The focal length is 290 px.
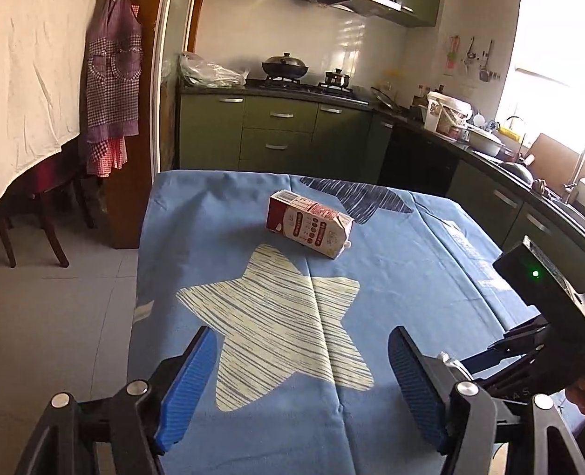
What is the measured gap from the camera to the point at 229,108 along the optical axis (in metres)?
1.616

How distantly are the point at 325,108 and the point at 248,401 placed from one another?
1849 millimetres

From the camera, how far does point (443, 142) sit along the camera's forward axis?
119.0cm

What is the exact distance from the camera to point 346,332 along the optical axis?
28.0 centimetres

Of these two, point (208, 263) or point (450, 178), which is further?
point (450, 178)

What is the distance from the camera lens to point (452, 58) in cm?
158.8

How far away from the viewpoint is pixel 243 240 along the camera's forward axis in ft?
1.282

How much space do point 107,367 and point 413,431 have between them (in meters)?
1.067

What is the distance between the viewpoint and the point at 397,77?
214.2 cm

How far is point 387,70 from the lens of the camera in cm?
212.8

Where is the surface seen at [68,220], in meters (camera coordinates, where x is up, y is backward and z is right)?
(0.149, -1.514, -1.532)

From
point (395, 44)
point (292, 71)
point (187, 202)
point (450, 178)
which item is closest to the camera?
point (187, 202)

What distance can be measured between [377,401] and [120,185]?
1.393 meters

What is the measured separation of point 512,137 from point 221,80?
178.9 cm

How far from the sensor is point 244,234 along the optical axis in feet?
1.321

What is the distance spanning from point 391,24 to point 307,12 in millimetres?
747

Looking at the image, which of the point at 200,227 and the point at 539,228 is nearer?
the point at 200,227

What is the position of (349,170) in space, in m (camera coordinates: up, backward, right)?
(0.500, -2.048, 0.417)

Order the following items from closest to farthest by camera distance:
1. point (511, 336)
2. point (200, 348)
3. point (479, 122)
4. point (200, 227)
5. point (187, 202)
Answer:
point (200, 348)
point (511, 336)
point (200, 227)
point (187, 202)
point (479, 122)

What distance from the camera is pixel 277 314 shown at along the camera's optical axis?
290mm

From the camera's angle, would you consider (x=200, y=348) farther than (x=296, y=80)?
No

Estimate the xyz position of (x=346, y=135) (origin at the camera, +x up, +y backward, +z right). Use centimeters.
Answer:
(71.1, -188.1, 36.7)

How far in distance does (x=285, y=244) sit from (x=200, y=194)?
0.622 feet
